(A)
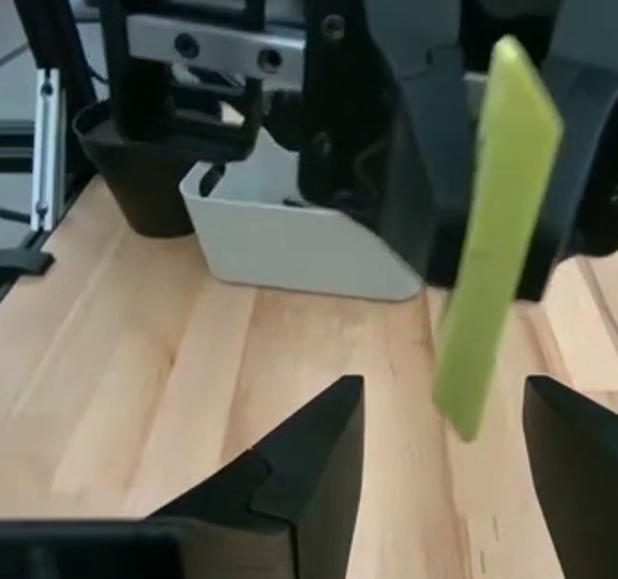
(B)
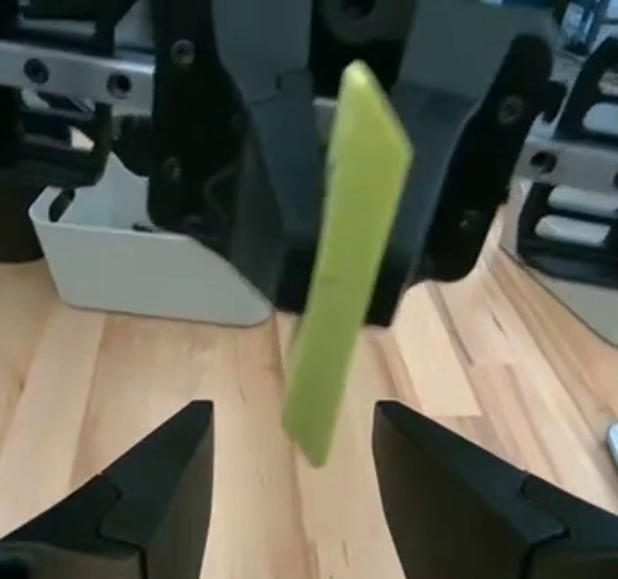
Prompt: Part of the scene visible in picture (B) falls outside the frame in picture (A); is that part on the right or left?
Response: right

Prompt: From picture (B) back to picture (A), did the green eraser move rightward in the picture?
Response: yes

